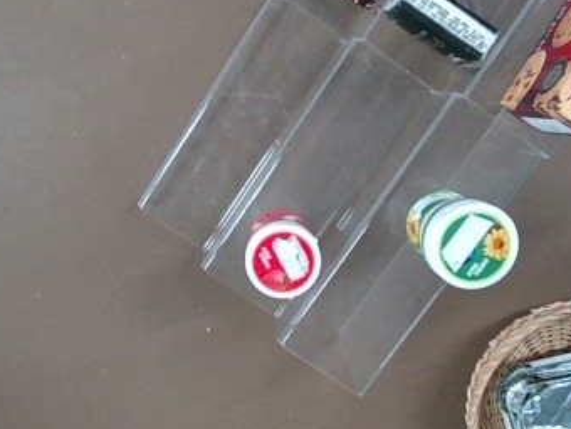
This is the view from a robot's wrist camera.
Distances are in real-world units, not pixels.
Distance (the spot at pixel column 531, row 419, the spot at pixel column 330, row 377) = 17.7 cm.
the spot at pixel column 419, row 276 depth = 55.1 cm.
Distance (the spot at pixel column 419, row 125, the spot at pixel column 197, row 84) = 20.4 cm.
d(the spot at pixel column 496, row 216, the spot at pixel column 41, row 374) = 46.4 cm.
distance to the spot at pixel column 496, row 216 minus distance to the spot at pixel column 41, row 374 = -24.6 cm.
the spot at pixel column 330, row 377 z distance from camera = 61.9 cm.
